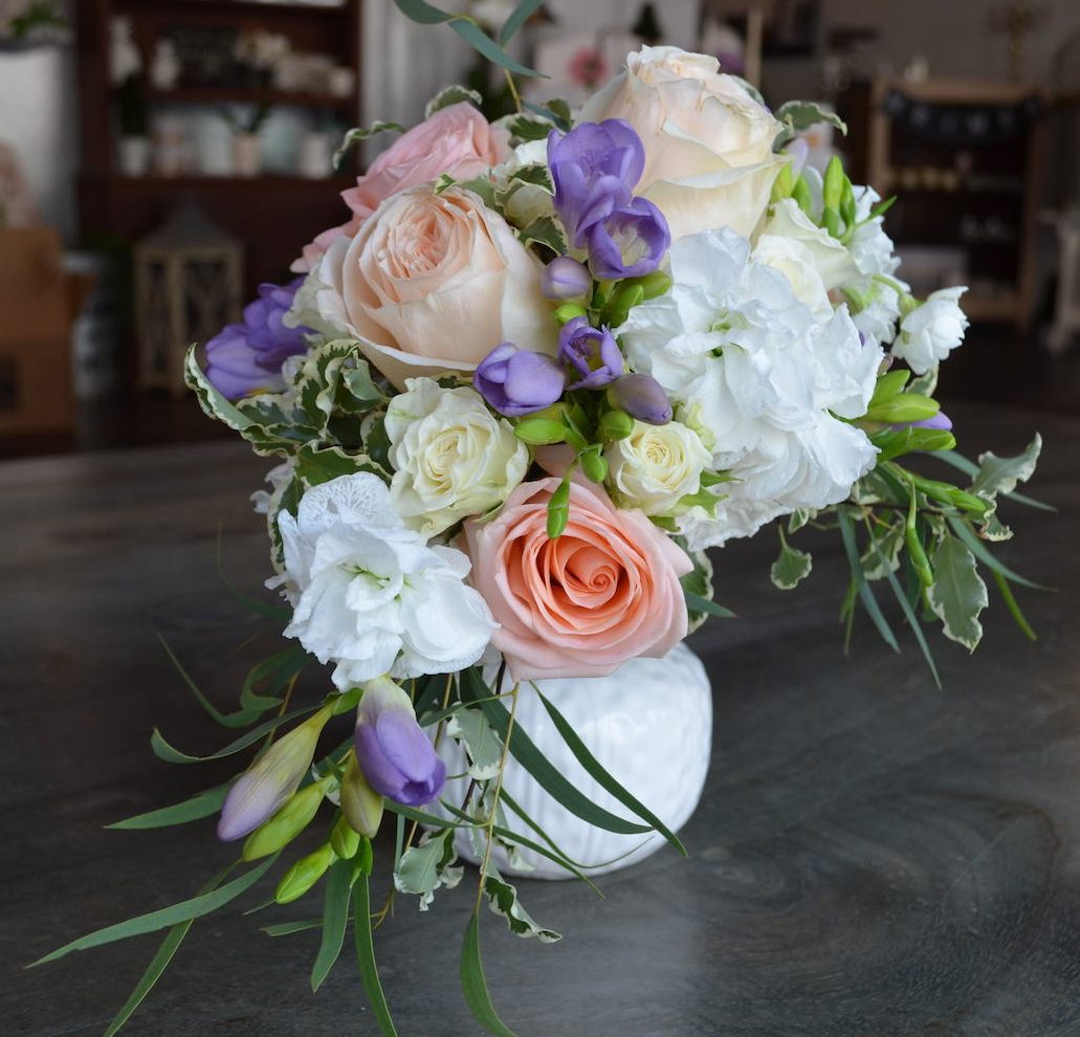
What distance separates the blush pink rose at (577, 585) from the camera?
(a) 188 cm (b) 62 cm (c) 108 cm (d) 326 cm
(b)
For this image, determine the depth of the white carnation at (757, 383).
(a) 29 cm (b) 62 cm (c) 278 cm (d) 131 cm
(b)
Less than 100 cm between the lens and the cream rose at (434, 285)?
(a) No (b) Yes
(b)
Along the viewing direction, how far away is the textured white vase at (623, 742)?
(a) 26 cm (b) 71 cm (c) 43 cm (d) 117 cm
(b)
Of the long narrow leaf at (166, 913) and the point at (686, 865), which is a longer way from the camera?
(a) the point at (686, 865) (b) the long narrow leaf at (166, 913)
(a)
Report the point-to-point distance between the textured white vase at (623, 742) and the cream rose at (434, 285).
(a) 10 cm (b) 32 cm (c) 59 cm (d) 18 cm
(d)
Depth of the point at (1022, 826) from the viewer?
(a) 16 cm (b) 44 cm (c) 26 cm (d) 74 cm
(d)
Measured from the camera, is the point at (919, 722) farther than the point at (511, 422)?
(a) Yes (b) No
(a)
